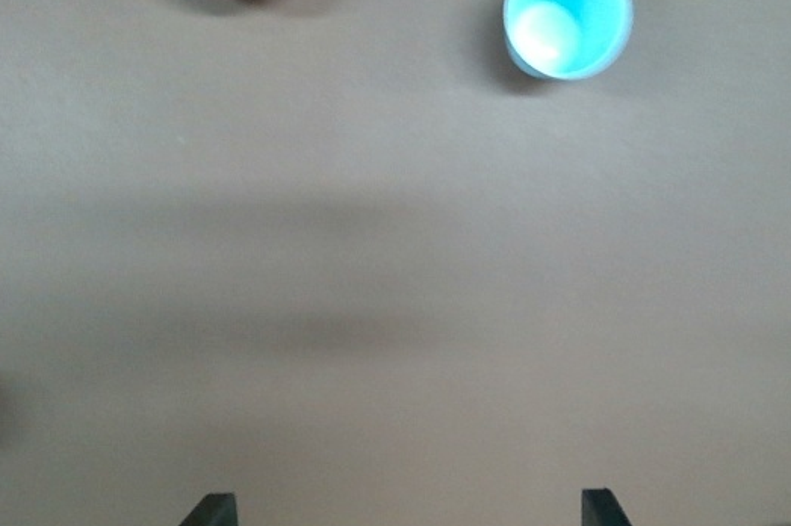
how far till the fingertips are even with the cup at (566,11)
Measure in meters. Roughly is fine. The cup at (566,11): 0.29 meters.
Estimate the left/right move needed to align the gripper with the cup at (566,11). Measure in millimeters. My estimate is 98 millimeters to the right.
